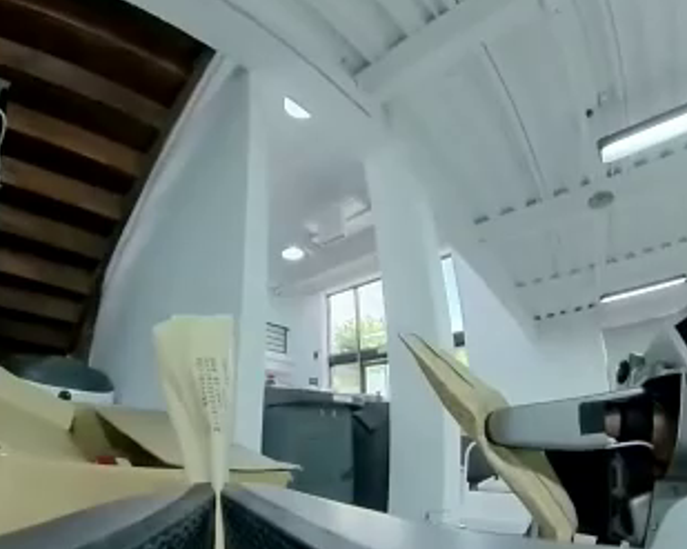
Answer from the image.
**Question:** distance camera point (x=354, y=27)
**Answer:** 1.56 m.

**Question:** distance point (x=252, y=76) and point (x=339, y=401)
**Answer:** 1.41 m.

**Question:** What's the range from the camera to point (x=339, y=401)?
**Answer:** 1.23 m.

**Question:** Which is farther away in this picture, point (x=81, y=78) or point (x=381, y=152)?
**Answer:** Point (x=381, y=152).

